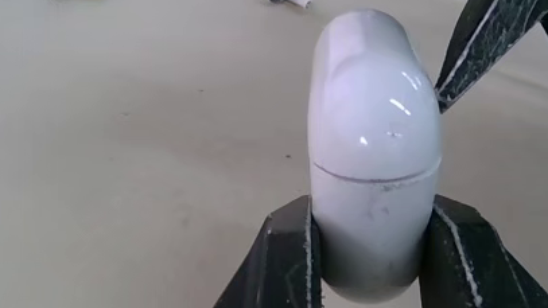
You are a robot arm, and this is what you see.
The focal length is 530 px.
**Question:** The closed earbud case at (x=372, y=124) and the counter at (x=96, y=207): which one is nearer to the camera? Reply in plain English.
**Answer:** That would be the closed earbud case.

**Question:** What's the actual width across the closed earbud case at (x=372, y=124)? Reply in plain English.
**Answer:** Maybe 1.9 centimeters.

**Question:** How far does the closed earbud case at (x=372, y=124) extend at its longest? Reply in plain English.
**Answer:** Probably 5.0 centimeters.

